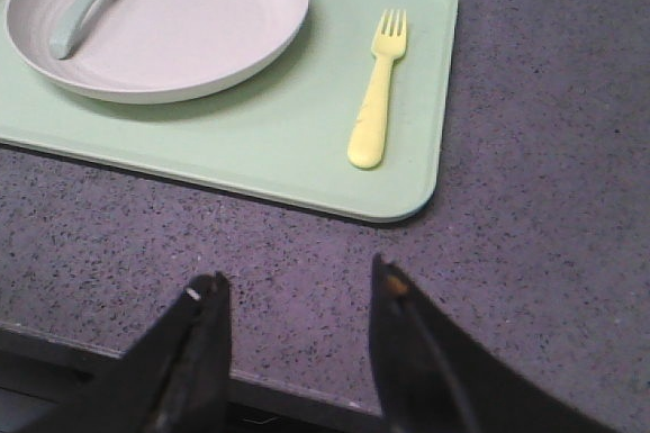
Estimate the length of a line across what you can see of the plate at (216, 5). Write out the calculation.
Real span ≈ 22.1 cm
Edge pixels: (6, 11), (306, 11)
Span in the image = 306 - 6 = 300 px
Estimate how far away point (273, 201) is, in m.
0.332
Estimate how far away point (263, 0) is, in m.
0.461
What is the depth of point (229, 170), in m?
0.346
